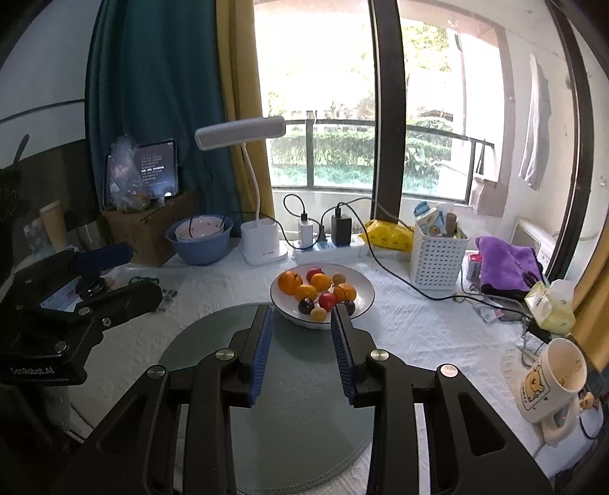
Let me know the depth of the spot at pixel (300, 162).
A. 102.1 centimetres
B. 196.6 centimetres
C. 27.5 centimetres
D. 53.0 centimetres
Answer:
B. 196.6 centimetres
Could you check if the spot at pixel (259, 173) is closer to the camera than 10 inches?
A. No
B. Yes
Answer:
A. No
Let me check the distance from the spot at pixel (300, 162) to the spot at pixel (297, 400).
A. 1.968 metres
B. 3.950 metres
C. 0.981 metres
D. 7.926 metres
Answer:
A. 1.968 metres
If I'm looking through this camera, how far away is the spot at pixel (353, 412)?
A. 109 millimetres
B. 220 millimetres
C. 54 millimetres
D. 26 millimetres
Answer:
B. 220 millimetres
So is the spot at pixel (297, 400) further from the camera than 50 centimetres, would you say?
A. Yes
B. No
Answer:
B. No
